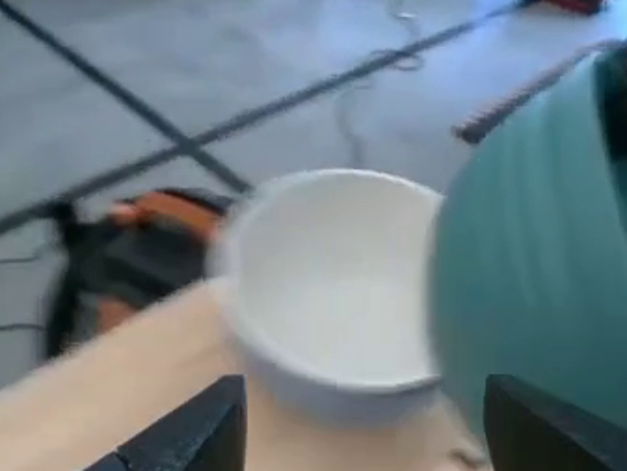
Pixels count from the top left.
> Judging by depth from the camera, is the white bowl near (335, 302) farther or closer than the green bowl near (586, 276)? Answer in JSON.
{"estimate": "farther"}
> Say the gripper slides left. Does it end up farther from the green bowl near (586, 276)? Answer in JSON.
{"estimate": true}
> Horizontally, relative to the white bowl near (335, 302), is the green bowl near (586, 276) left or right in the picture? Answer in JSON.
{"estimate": "right"}
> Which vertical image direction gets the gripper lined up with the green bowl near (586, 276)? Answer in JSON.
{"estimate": "up"}
